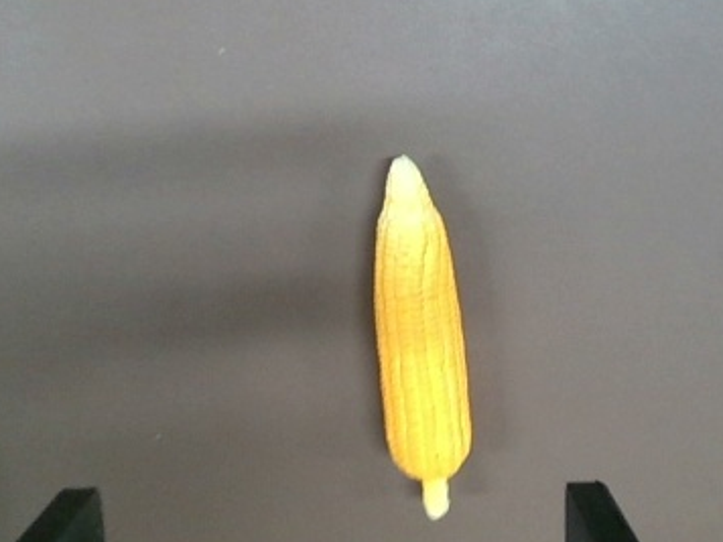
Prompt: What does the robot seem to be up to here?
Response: Probably reaching to pick up the corn

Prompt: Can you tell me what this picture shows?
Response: A yellow ear of corn lies on a plain grey surface, with two dark gripper fingertips showing at the bottom edge.

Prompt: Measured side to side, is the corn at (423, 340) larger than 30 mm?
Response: Yes.

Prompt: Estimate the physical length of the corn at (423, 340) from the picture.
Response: 219 mm.

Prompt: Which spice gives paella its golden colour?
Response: Saffron

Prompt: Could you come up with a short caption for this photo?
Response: Yellow corn cob on a grey surface

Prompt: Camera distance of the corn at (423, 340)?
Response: 426 mm.

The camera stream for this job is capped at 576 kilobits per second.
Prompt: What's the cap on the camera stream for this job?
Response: The camera stream is capped at 576 kilobits per second.

